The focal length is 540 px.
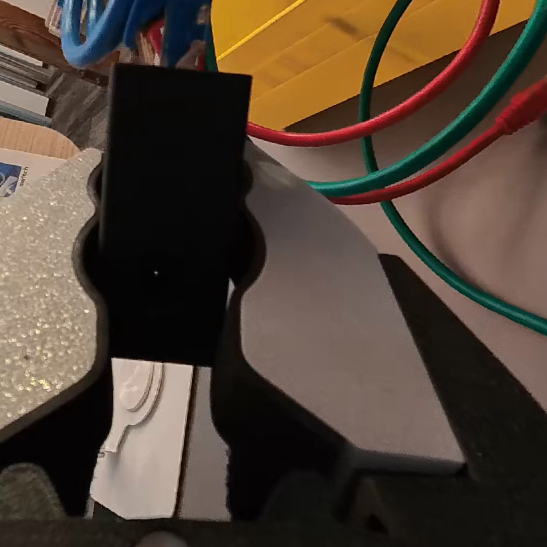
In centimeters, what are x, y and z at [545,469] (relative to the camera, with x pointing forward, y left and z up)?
(7.3, -2.9, -2.1)

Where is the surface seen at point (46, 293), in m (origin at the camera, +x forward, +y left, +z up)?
(0.080, 0.036, -0.003)

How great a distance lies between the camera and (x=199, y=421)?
42.9cm

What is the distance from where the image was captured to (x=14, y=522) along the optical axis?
0.173ft

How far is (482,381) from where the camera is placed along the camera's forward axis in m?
0.082

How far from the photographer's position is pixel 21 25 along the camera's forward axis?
2588mm

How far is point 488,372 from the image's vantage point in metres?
0.083

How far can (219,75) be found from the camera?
3.36 inches

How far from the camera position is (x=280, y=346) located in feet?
0.263

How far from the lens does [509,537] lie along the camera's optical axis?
0.067 metres

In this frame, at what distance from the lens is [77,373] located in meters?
0.071
